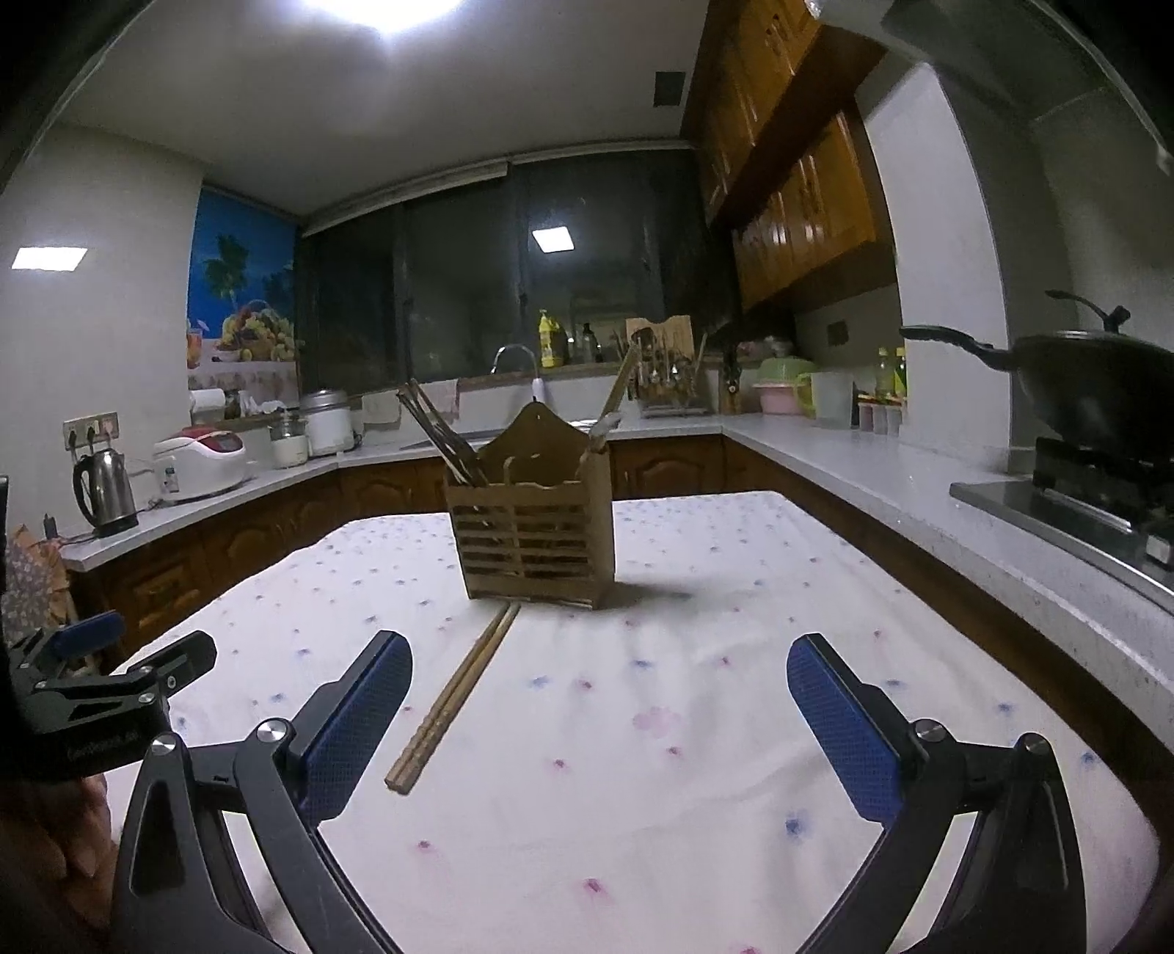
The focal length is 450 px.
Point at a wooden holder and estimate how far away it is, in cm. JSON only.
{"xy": [536, 534], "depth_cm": 39.3}
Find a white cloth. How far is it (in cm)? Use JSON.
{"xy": [633, 787], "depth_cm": 19.4}
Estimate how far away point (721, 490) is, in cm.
144.3
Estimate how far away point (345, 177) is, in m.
1.619
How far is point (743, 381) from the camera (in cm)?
172.4
